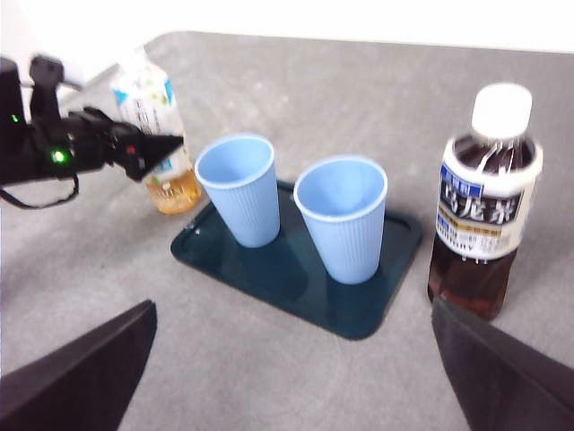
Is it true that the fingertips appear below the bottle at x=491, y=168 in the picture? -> Yes
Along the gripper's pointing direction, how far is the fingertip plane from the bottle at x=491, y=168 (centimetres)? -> Approximately 13.5 cm
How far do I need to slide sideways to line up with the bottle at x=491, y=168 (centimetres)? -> 11.9 cm to the right
